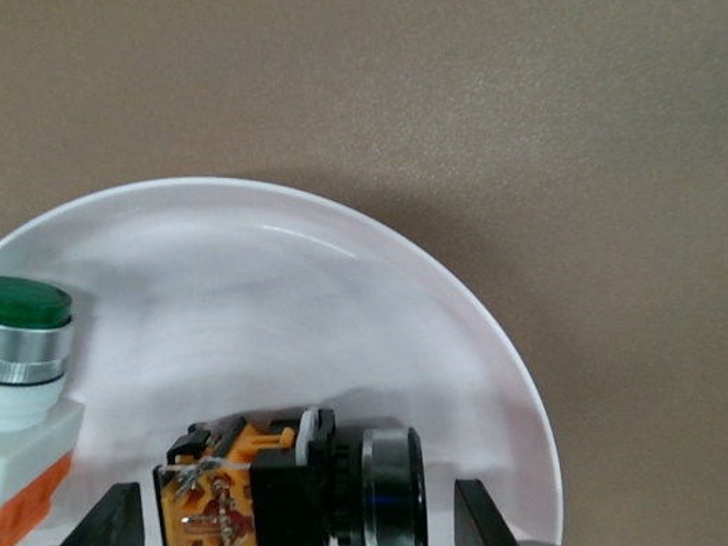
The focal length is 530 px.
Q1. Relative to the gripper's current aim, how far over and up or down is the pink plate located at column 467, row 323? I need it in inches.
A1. right by 1.8 inches, up by 2.2 inches

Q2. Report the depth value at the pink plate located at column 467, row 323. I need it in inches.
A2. 5.5 inches

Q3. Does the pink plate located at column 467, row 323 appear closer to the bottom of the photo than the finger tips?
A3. no

